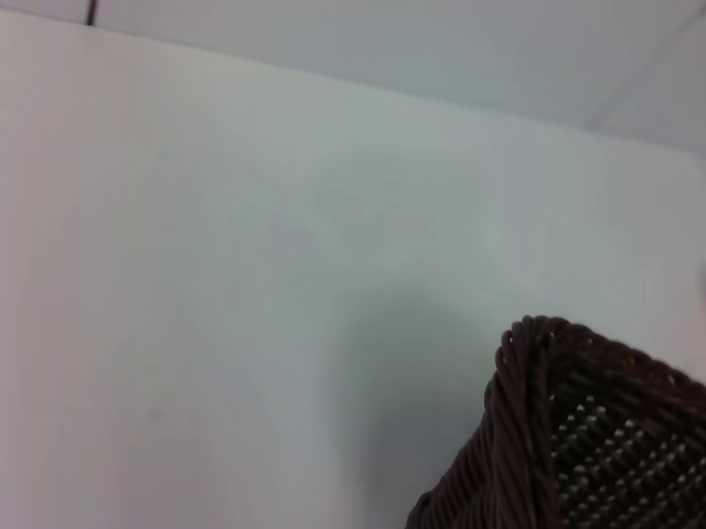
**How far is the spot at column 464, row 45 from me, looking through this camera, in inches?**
Around 17.2 in.

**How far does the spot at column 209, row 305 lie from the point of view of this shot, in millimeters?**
316 mm from the camera.

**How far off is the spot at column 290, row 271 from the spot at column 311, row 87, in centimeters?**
Somewhere around 14.5 cm.

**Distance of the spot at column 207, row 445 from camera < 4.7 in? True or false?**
False.

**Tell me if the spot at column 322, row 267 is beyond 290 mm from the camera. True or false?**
True.

